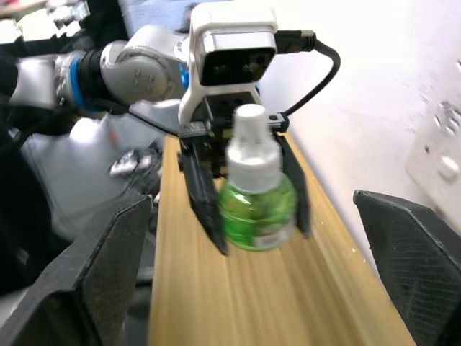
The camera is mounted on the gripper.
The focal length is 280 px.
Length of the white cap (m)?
about 0.045 metres
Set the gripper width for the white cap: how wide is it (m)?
about 0.027 metres
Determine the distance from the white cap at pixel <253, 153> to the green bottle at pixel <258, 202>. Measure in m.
about 0.028 metres
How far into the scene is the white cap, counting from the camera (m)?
about 0.135 metres
